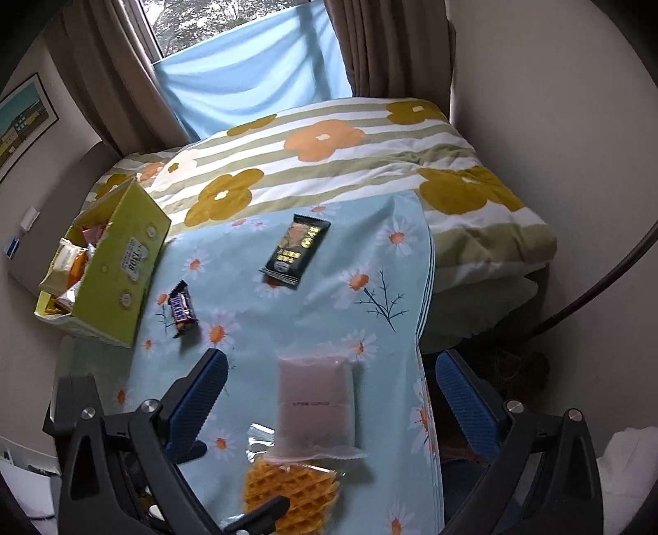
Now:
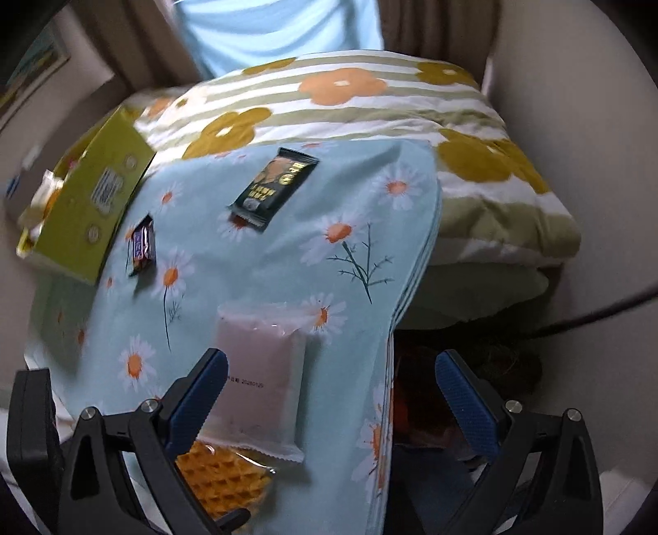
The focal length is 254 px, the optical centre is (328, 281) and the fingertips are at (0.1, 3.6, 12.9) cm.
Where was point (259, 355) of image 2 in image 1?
[321, 381]
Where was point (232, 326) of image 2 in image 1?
[293, 365]
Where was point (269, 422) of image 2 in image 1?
[337, 430]
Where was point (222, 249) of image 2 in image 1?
[263, 306]
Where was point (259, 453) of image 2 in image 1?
[331, 459]
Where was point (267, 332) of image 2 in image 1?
[323, 363]
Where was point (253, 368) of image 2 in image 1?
[318, 392]
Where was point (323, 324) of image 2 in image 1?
[361, 353]
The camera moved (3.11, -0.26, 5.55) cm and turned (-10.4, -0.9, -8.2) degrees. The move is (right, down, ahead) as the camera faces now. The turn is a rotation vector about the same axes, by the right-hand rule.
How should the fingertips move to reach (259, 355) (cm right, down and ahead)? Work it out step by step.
Match in image 1: (321, 381)
Lens distortion: small
Corrected for the turn = (321, 381) rotated by (10.4, 0.9, 8.2) degrees = (315, 329)
Shift in x = 315 − 259 = 56 px
Pixels from centre = 315 − 328 = -13 px
Depth = (focal length × move right − pixels from centre × move ahead) / shift = (254 × 3.11 − (-13) × 5.55) / 56 = (789.94 − (-72.15)) / 56 = 862.09 / 56 = 15.4 cm
Right of the camera ≈ -4.5 cm
Down from the camera ≈ 4.8 cm
From the fingertips = (right, down, depth) − fingertips = (-4.5, 4.8, 15.4) − (0.1, 3.6, 12.9) = (-4.6, 1.2, 2.5) cm
If I closed now, would that point be between the fingertips? no
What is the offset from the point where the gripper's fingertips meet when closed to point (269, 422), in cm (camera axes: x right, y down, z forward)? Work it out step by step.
Match in image 1: (337, 430)
Lens distortion: too large to triangulate
Depth ≈ 13.3 cm
Right of the camera ≈ -3.6 cm
Down from the camera ≈ 8.5 cm
From the fingertips = (right, down, depth) − fingertips = (-3.6, 8.5, 13.3) − (0.1, 3.6, 12.9) = (-3.7, 4.9, 0.4) cm
If I closed now, would that point be between the fingertips? no
